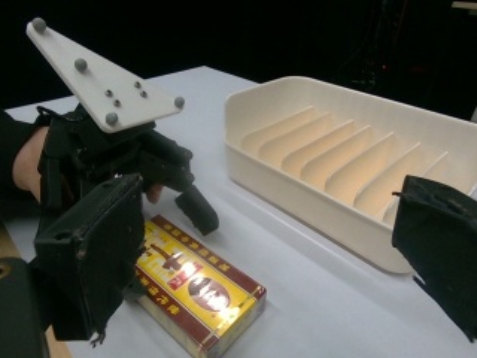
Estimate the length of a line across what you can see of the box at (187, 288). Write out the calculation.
Actual size ~ 6.1 cm
Opposite edges: (162, 326), (213, 253)
Apparent size = sqrt((213 - 162)**2 + (326 - 253)**2) = 89 px
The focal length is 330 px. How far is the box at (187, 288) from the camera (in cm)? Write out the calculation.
Distance = focal length * actual size / apparent size = 330 * 6.1 / 89 = 22.6 cm
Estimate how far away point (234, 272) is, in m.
0.234
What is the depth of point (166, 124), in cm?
50.0
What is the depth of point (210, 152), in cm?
42.8
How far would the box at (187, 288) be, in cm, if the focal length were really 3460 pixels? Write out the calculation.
Distance = focal length * actual size / apparent size = 3460 * 6.1 / 89 = 237.1 cm
